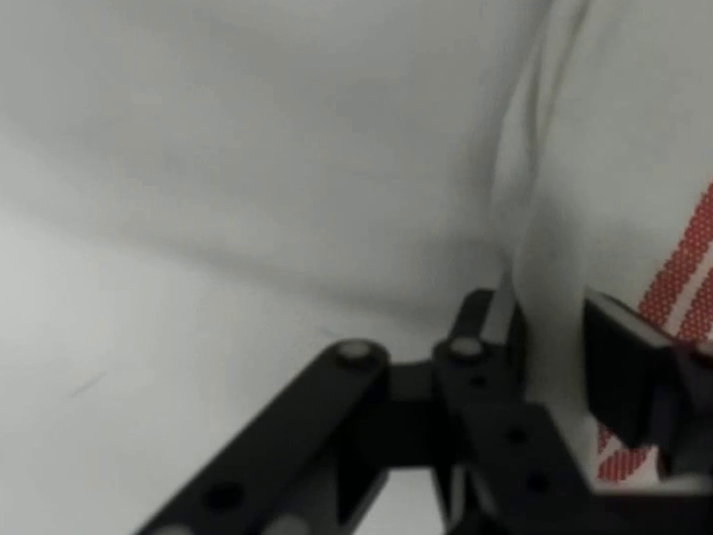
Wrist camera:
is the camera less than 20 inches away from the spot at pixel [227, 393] yes
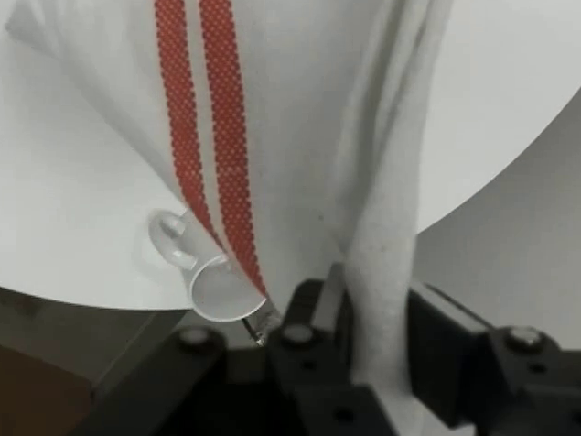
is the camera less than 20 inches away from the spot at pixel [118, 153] no
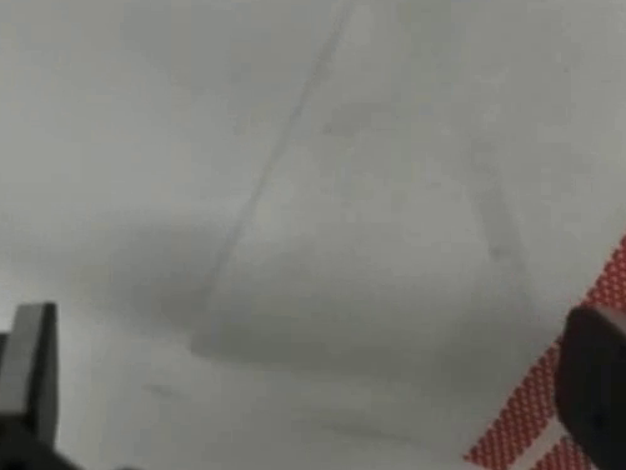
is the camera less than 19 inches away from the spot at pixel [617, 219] yes
